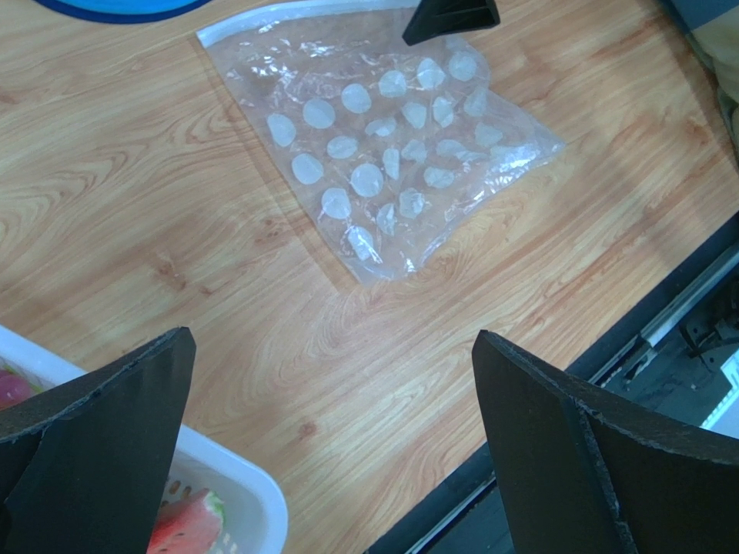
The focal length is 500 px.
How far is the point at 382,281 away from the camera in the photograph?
1.500 feet

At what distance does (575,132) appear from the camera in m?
0.568

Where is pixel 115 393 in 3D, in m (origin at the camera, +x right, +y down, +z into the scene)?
(-0.050, 0.023, 0.094)

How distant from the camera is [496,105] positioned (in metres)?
0.530

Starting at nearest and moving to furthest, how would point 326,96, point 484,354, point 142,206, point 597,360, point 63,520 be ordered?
point 63,520
point 484,354
point 142,206
point 326,96
point 597,360

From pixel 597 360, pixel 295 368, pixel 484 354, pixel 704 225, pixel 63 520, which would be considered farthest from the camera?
pixel 704 225

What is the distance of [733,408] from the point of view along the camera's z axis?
60.4 cm

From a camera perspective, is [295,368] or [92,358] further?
[295,368]

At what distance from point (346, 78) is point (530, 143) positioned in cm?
21.1

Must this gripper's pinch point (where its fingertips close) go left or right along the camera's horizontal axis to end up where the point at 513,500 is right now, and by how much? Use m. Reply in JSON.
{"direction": "right", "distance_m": 0.045}

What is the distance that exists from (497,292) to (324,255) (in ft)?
0.596

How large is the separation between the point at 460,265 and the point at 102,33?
36.9 cm

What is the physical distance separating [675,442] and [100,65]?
447 millimetres

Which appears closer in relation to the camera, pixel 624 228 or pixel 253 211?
pixel 253 211

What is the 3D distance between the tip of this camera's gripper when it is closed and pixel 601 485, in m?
0.084

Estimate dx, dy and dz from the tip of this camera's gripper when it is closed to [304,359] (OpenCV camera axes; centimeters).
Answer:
(-4.5, 5.0, 27.2)

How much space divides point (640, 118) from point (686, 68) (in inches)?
4.57

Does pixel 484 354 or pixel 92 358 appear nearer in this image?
pixel 484 354

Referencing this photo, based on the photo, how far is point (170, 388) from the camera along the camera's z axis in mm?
127

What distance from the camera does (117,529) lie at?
0.095 meters

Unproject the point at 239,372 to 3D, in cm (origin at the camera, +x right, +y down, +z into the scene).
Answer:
(-10.6, 7.7, 39.9)

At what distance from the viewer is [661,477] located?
0.066m

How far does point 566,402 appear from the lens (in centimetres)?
9.4

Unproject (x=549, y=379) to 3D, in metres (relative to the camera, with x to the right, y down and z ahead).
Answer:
(0.038, 0.022, 0.107)

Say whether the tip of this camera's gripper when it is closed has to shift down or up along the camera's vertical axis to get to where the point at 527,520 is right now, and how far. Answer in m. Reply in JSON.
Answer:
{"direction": "down", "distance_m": 0.033}

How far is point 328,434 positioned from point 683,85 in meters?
0.607

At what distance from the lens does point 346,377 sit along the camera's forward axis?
1.424 ft
